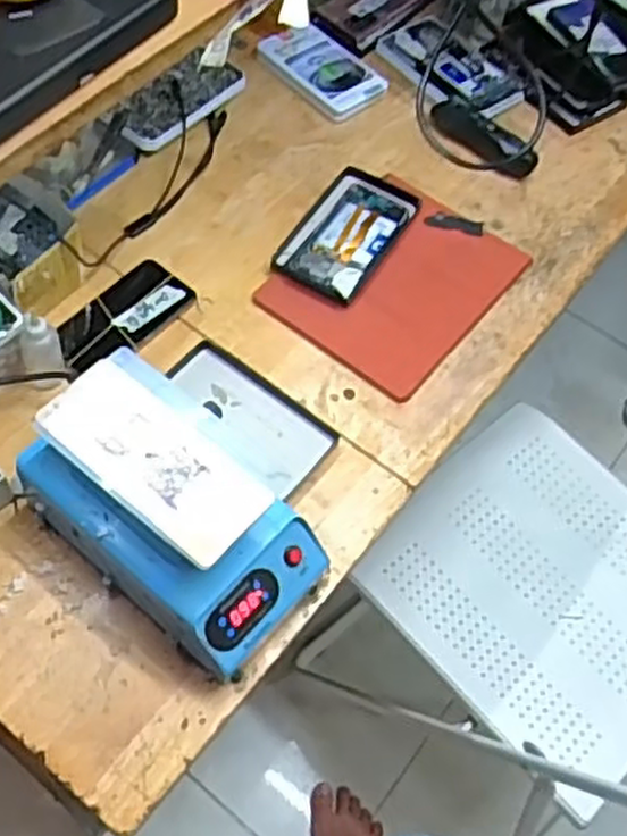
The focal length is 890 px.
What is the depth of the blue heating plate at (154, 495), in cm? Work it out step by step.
Edges: (53, 399), (287, 616)
Physical size ≈ 27.0 cm
Apparent size = √((287 - 53)² + (616 - 399)²) = 319 px
Distance = focal length · physical size / apparent size = 890 · 27.0 / 319 = 75.3 cm
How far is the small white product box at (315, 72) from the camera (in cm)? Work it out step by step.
Edges: (276, 33), (367, 107)
Physical size ≈ 14.3 cm
Apparent size = √((367 - 276)² + (107 - 33)²) = 117 px
Distance = focal length · physical size / apparent size = 890 · 14.3 / 117 = 108.8 cm
